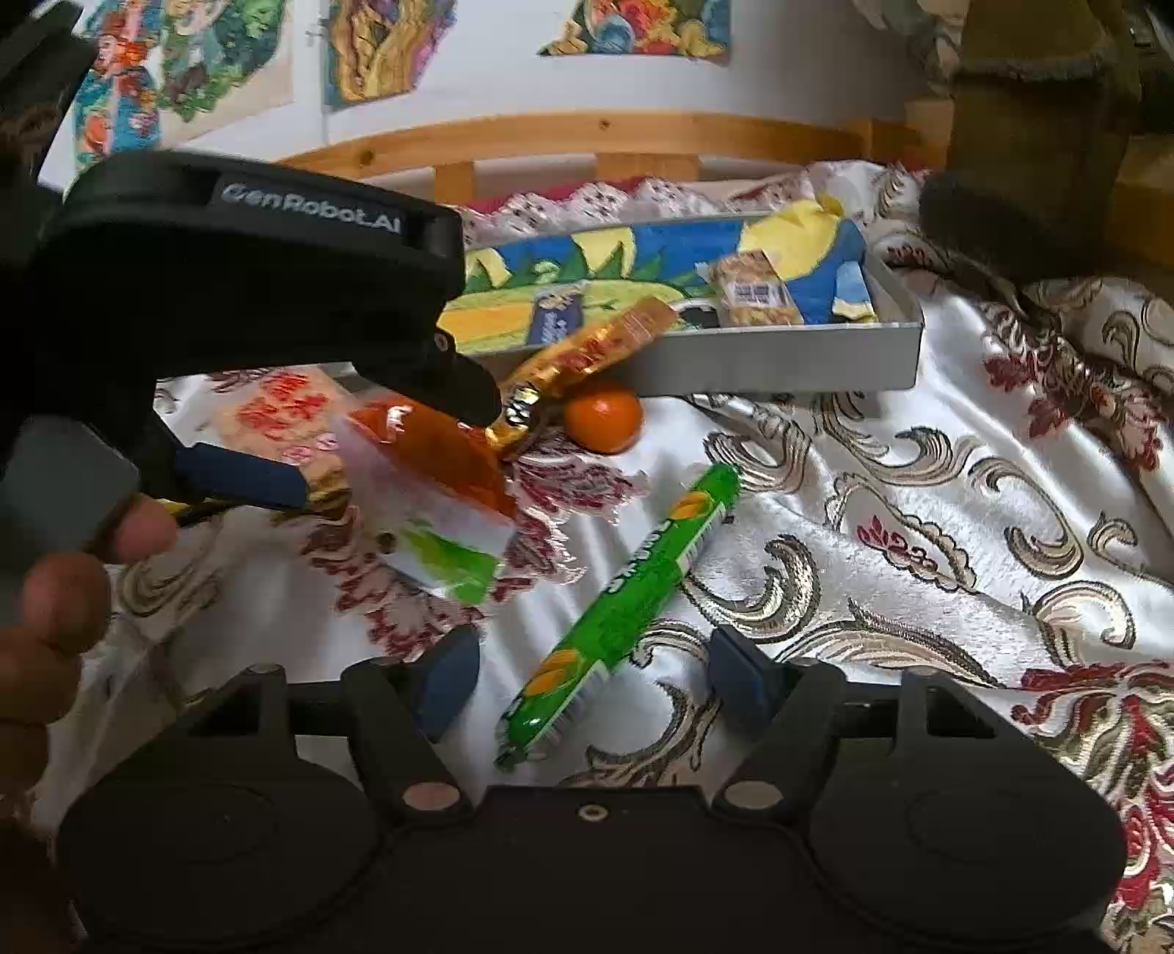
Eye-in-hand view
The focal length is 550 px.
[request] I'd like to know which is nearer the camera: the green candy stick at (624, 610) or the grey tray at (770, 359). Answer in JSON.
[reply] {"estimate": "green candy stick"}
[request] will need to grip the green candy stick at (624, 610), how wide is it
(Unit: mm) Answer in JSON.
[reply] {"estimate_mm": 17}
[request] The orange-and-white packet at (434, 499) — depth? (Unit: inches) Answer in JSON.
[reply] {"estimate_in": 6.9}
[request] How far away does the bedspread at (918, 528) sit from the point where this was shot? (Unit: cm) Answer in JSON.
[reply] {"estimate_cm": 19.5}
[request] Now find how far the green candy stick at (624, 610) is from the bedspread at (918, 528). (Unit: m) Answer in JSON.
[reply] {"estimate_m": 0.130}
